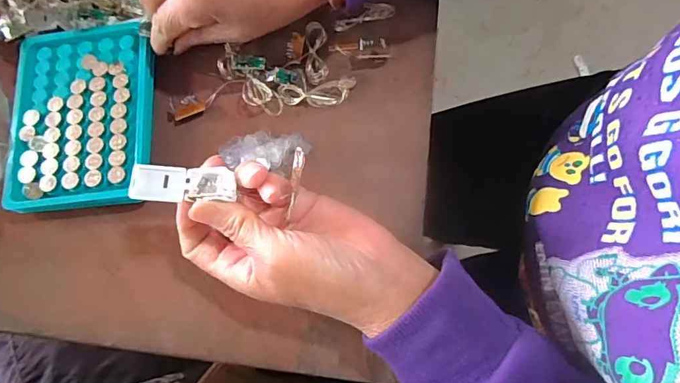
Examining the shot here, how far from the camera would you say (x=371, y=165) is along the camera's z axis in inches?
11.84

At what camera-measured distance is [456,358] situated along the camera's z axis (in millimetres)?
230

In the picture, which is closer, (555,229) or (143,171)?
(143,171)

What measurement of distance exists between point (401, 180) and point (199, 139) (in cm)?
14.4

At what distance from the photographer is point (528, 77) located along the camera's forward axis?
3.601 ft

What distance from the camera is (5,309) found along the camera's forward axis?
30.2 centimetres

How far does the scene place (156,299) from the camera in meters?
0.292

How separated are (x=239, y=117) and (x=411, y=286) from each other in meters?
0.169

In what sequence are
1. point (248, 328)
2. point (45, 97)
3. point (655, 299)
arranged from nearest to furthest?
point (655, 299) → point (248, 328) → point (45, 97)

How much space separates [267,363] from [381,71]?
0.208 m

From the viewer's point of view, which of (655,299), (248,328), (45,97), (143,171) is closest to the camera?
(655,299)

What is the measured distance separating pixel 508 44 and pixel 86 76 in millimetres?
968

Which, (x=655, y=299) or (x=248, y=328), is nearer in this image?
(x=655, y=299)

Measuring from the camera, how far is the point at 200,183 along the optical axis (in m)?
0.249

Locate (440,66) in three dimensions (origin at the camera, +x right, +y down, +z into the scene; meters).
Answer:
(0.241, -0.299, 1.077)

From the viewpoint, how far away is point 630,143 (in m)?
0.238

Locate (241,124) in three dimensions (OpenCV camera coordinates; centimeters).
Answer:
(-7.0, -4.7, 31.8)

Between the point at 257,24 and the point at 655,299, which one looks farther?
the point at 257,24

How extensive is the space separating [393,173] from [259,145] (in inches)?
3.65

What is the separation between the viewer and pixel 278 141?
0.308 m

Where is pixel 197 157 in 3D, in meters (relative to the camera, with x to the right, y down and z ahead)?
(-0.099, -0.024, 0.312)

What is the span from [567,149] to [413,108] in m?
0.123

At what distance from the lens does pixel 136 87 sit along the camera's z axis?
0.316m
